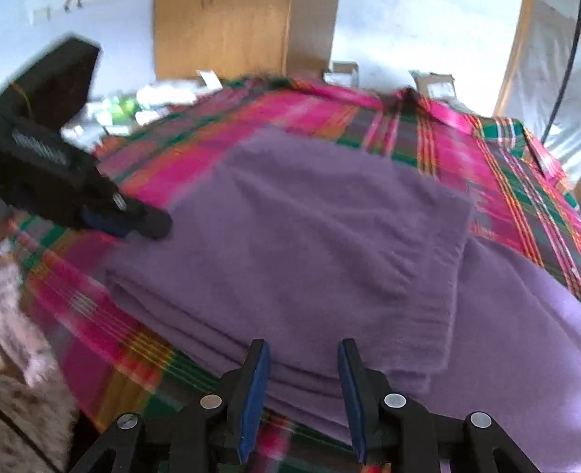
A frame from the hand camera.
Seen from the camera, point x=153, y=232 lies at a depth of 16 cm.
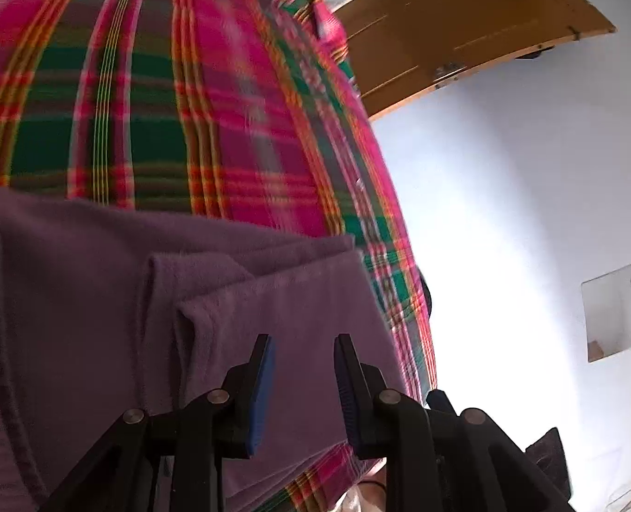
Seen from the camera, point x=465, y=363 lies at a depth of 129 cm.
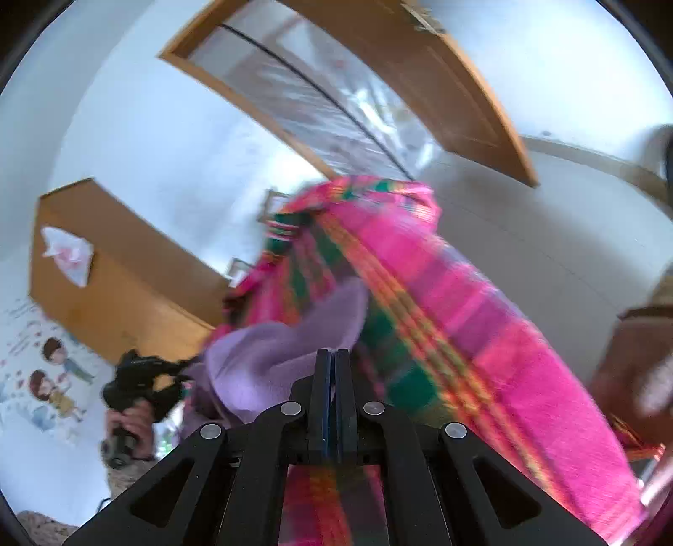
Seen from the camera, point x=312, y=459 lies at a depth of 6 cm.
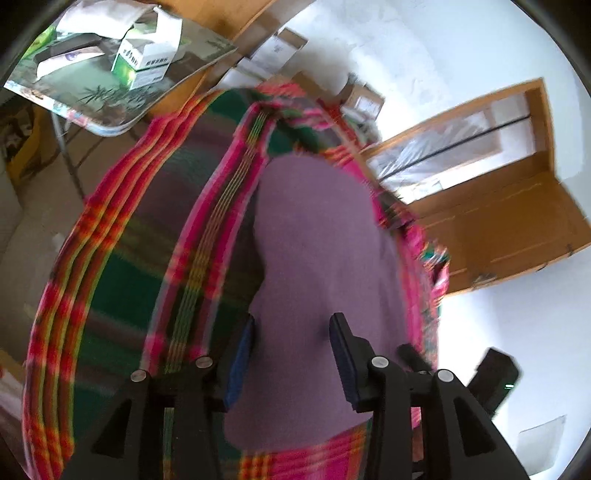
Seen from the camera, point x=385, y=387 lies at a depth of 7 cm.
